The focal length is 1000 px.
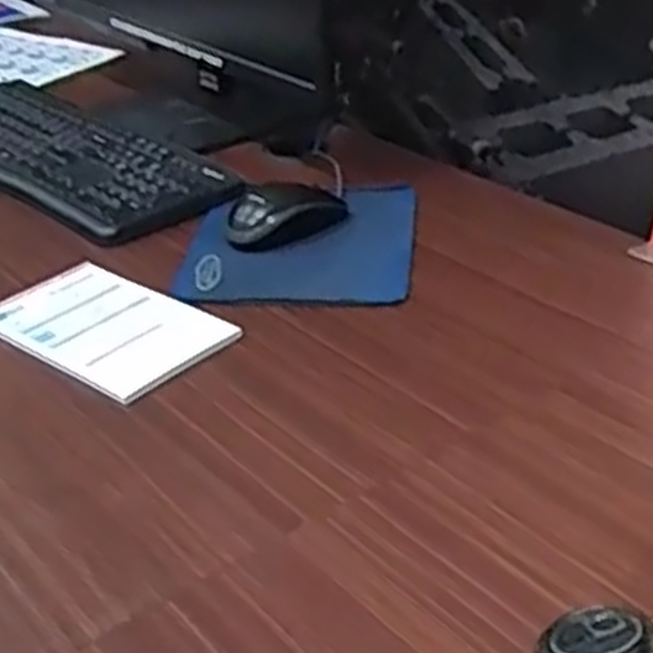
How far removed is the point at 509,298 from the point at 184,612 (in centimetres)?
35.2

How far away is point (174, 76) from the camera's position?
137.0cm

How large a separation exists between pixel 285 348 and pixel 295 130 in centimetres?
38.9

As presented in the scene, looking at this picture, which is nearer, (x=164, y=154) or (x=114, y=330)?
(x=114, y=330)

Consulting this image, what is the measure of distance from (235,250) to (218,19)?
694 mm

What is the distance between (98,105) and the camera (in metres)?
1.35

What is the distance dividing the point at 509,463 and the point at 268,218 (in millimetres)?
335

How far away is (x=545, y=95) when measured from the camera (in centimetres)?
88.8

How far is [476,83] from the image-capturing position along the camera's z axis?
0.97 metres

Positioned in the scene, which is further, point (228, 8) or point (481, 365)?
point (228, 8)

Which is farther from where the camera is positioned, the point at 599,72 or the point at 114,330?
the point at 599,72

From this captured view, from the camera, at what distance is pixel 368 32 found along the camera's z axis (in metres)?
1.06

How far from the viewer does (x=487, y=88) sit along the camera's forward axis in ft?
3.10

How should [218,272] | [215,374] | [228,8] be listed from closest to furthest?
1. [215,374]
2. [218,272]
3. [228,8]

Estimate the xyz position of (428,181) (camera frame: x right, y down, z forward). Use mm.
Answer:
(91, -125, 910)

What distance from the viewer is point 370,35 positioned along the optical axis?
1.06m

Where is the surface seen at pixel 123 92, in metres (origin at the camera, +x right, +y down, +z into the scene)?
(-0.267, -0.302, 1.377)

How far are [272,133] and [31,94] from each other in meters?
0.39

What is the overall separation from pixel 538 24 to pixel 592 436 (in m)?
0.42

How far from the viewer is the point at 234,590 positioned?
0.50 m

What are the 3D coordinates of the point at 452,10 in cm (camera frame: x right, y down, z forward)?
(11.4, -28.1, 95.0)

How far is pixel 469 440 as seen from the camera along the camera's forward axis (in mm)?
570

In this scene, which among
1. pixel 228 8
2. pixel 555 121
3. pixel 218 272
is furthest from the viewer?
pixel 228 8
